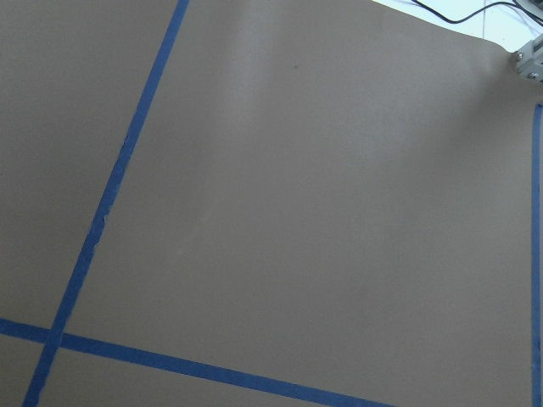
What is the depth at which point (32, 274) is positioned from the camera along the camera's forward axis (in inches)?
11.18

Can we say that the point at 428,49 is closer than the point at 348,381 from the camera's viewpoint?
No

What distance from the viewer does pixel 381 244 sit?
1.148 ft

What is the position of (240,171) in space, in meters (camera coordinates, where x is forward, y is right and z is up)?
(0.341, -0.027, 0.030)

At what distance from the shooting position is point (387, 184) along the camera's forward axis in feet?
1.211

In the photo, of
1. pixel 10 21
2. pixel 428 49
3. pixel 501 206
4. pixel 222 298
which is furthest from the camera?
pixel 428 49

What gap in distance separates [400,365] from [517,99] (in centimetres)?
32.3

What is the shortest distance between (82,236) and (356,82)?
0.288m

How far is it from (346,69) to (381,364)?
10.93 inches

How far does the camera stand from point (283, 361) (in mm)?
306

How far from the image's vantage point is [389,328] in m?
0.329

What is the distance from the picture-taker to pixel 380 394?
313 mm

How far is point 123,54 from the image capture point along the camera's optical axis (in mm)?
347

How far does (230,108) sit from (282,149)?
0.060 metres

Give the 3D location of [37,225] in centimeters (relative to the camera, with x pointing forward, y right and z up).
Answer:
(29.4, -17.5, -1.5)

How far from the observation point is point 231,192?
0.335 meters

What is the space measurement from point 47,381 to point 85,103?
21.3 centimetres

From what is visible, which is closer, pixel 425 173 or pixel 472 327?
pixel 472 327

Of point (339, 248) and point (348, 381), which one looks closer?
point (348, 381)

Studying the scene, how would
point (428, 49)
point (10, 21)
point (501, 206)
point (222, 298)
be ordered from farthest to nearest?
point (428, 49) → point (501, 206) → point (10, 21) → point (222, 298)

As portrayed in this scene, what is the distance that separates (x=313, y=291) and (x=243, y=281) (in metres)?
0.058

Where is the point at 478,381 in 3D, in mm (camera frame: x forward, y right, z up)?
(330, 173, -147)

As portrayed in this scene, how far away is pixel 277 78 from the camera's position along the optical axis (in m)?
0.376
